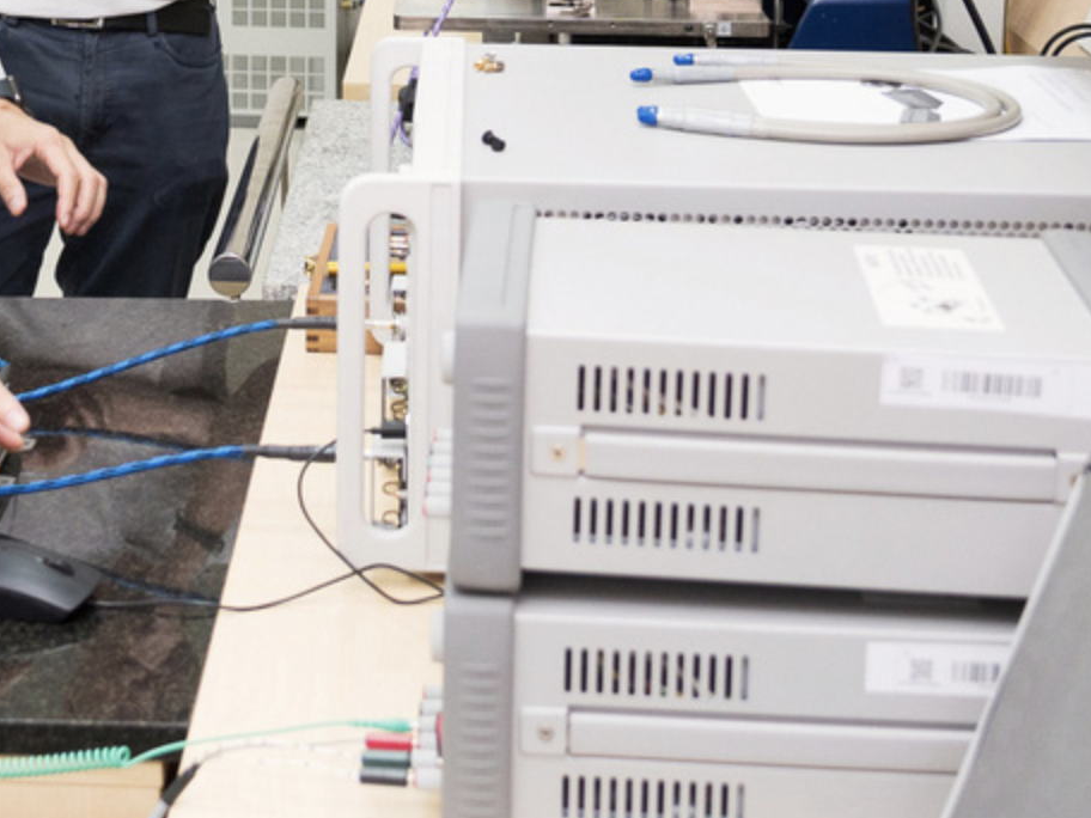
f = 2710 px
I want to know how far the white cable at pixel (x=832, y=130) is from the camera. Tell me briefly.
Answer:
Roughly 1.8 meters from the viewpoint.
